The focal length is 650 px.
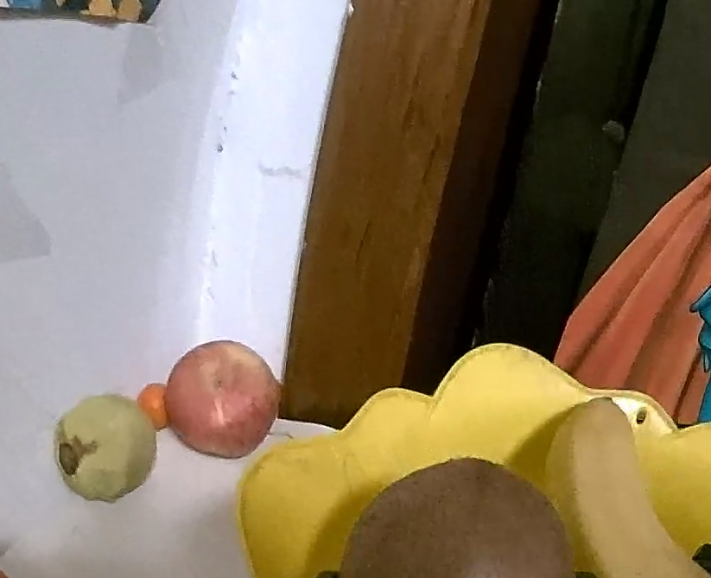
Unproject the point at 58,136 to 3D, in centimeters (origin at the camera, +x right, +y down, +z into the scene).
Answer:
(-13.4, -7.4, 26.4)

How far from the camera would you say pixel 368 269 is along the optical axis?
0.389 m

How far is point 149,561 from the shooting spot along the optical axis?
10.81 inches

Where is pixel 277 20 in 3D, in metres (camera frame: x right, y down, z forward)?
(-0.052, -0.167, 0.371)

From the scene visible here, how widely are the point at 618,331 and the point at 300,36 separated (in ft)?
1.529

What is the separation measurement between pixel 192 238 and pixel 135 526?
182 mm

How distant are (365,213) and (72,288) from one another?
0.564 ft

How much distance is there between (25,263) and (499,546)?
23.9 centimetres

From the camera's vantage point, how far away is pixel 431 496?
13.4cm

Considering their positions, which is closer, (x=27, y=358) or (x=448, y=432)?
(x=448, y=432)

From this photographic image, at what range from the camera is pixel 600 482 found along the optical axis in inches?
7.08

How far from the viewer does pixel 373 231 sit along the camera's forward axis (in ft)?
1.258

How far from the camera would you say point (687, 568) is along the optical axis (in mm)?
151

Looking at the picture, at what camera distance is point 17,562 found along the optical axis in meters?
0.254

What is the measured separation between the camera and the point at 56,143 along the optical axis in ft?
0.867

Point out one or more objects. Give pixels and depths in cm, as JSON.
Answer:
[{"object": "white worktop", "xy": [123, 263], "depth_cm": 33.8}]

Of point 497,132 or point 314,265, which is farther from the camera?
point 497,132

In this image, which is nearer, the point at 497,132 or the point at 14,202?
the point at 14,202
